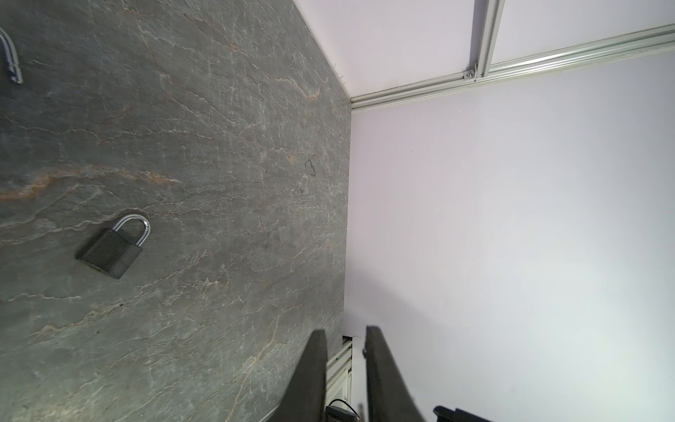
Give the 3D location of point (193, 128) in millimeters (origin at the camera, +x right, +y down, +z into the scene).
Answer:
(-173, -86, 276)

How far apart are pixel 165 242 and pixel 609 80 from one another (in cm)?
97.4

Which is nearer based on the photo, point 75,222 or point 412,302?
point 75,222

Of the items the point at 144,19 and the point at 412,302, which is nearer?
the point at 144,19

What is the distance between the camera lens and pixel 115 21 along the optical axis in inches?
8.33

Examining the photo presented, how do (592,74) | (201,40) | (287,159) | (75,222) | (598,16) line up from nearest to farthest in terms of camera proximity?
(75,222)
(201,40)
(287,159)
(598,16)
(592,74)

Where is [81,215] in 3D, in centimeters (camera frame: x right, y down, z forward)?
(-20.8, 0.6, 18.8)

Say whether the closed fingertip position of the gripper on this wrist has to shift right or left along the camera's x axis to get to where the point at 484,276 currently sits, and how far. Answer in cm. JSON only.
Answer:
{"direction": "right", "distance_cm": 37.6}

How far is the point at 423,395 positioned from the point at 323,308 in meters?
0.37

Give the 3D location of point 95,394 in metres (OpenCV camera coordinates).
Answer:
(-0.200, 0.142, 0.192)

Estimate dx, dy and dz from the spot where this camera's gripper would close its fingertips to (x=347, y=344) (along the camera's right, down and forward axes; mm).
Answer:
(18, 323, 598)

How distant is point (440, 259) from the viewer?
66.7cm

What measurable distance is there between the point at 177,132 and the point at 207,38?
12.8 centimetres

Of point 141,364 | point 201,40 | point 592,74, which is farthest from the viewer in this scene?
point 592,74

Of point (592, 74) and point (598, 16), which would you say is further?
point (592, 74)

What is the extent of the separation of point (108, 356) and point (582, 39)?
1014mm

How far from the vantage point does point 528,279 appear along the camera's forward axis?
0.59 m

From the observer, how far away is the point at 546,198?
59.9 cm

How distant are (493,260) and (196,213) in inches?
26.58

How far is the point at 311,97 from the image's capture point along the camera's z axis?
0.54 metres

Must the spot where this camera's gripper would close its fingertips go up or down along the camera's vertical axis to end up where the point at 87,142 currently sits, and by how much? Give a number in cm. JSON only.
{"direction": "up", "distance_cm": 10.1}

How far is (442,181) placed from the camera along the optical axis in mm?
697

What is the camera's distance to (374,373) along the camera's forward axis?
7.0cm

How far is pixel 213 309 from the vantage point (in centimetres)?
29.3

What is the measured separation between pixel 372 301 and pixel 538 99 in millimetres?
697

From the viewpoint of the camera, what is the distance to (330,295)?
600 millimetres

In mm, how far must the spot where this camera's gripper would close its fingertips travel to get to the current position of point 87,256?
220
